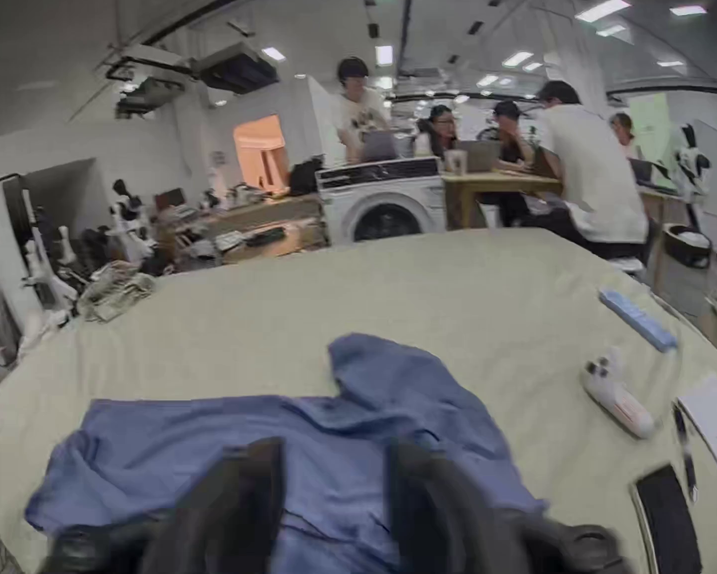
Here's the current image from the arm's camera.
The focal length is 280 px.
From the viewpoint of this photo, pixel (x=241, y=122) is 5.509 meters away.
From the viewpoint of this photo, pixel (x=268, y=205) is 1.481 meters away.
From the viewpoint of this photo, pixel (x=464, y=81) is 6.375 meters away.
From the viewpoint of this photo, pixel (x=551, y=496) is 0.173 meters away.
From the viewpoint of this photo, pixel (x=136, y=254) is 3.283 meters away.
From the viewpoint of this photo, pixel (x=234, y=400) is 0.338 meters away.
